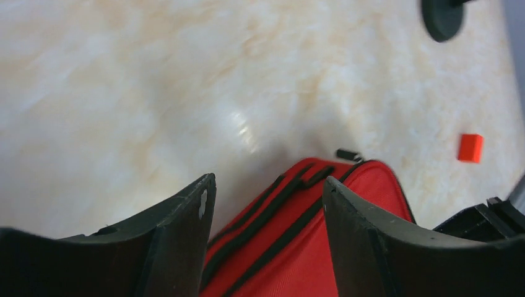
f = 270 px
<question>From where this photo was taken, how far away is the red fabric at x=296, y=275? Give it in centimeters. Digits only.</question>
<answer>20.8</answer>
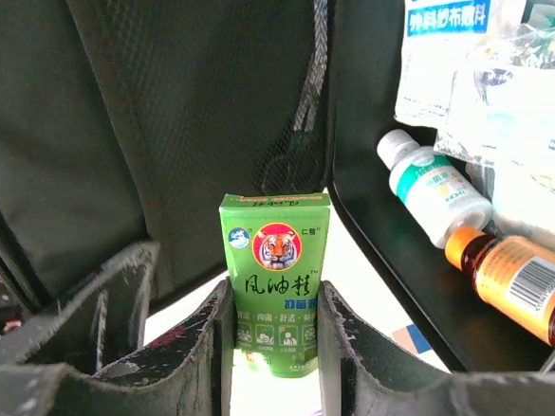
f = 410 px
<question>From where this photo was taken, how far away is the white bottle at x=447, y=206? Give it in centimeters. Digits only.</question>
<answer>26.2</answer>
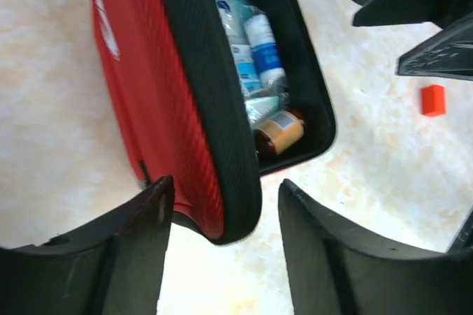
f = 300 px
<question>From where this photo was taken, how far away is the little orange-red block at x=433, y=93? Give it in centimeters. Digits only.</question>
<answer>52.1</answer>
